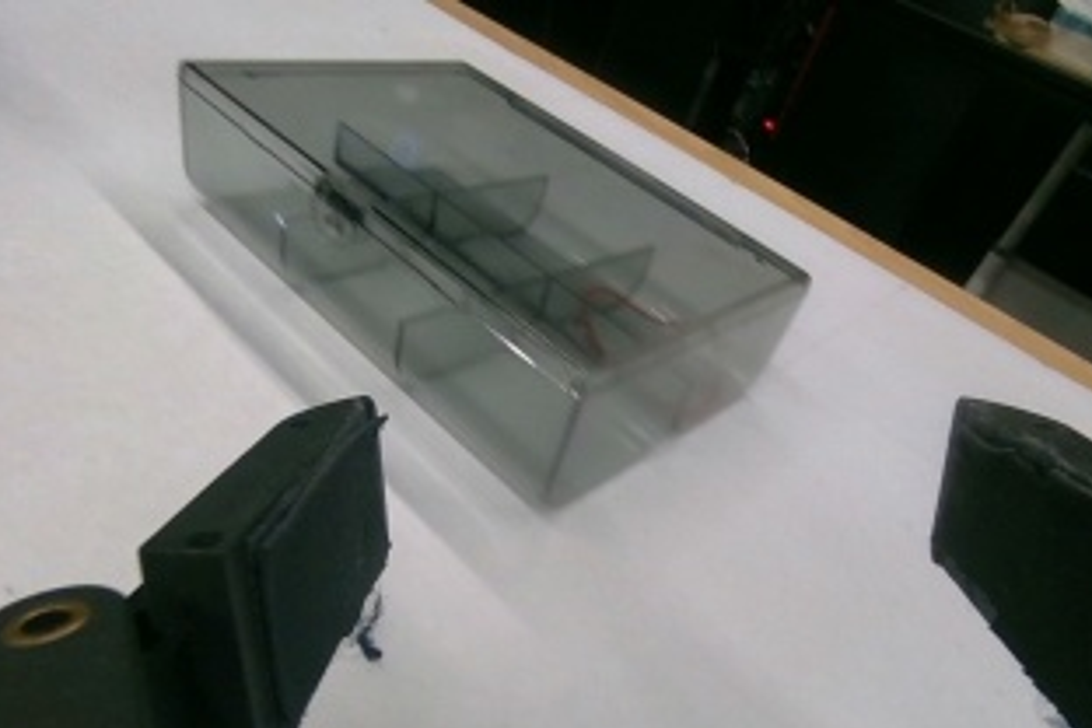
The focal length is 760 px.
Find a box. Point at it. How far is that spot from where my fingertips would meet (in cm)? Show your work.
Where the fingertips would meet: at (660, 464), depth ~ 11.2 cm
Box: at (558, 302), depth ~ 26.4 cm
Ahead = object depth - fingertip depth = 26.4 - 11.2 = 15.2 cm
Right of the fingertips ~ -2.3 cm
Down from the fingertips ~ -4.7 cm
Total distance = sqrt(ahead**2 + right**2 + down**2) = sqrt(15.2**2 + (-2.3)**2 + (-4.7)**2) = 16.1 cm
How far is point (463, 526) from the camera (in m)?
0.195
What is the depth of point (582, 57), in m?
1.454
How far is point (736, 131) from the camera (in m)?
1.919
